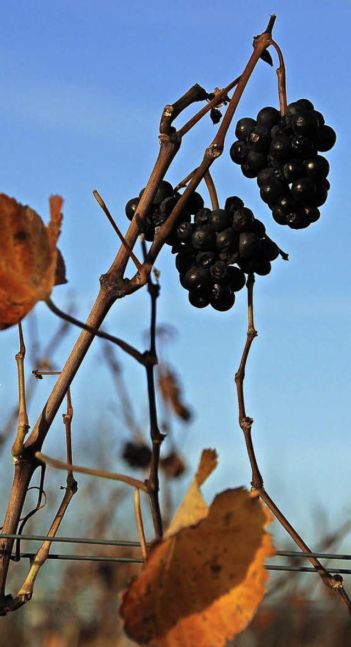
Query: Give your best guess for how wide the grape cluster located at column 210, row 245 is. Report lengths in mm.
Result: 67 millimetres.
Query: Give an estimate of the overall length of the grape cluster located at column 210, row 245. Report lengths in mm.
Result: 97 millimetres.
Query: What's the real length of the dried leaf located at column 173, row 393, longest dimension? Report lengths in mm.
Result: 61 millimetres.
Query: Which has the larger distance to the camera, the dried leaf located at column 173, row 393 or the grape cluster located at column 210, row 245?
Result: The dried leaf.
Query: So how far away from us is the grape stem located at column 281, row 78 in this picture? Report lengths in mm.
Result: 792 millimetres.
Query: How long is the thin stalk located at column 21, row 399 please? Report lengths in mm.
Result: 84 millimetres.
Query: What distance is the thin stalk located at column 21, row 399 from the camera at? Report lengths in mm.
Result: 745 millimetres.
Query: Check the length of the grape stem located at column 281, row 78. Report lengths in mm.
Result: 50 millimetres.
